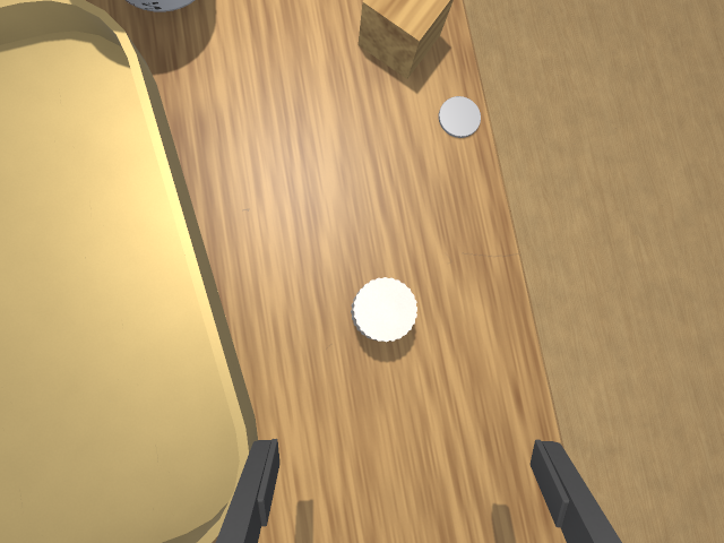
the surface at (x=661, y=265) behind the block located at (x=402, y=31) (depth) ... 1032mm.
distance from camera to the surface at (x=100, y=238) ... 210mm.
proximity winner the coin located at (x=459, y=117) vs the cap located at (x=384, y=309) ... The cap.
